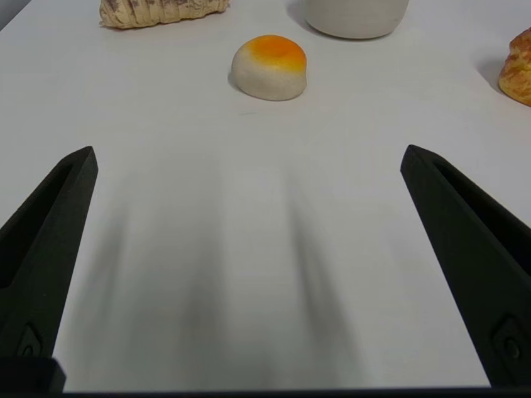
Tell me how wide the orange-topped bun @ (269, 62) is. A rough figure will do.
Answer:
Probably around 6 centimeters.
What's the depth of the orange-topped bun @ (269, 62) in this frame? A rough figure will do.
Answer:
The camera is 32 centimeters from the orange-topped bun @ (269, 62).
